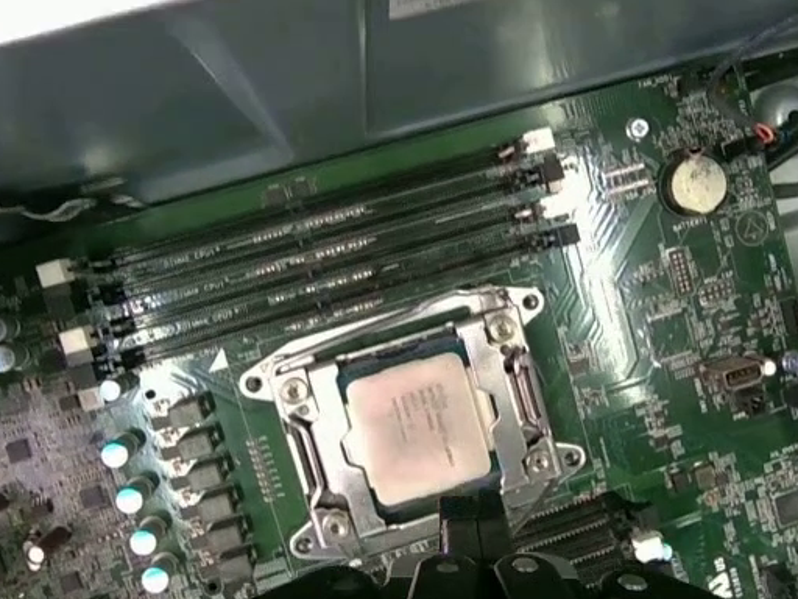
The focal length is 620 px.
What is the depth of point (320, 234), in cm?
19.7
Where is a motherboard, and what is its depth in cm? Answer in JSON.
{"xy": [223, 392], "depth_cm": 19.8}
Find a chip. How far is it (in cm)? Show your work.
Position in the image: (416, 439)
Opposite edges: (346, 451), (477, 411)
Apparent size = √((477 - 346)² + (451 - 411)²) = 137 px
Physical size ≈ 4.4 cm
Depth = focal length · physical size / apparent size = 620 · 4.4 / 137 = 19.9 cm
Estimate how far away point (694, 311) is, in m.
0.22
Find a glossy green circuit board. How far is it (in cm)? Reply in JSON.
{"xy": [663, 294], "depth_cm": 21.5}
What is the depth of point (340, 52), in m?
0.11
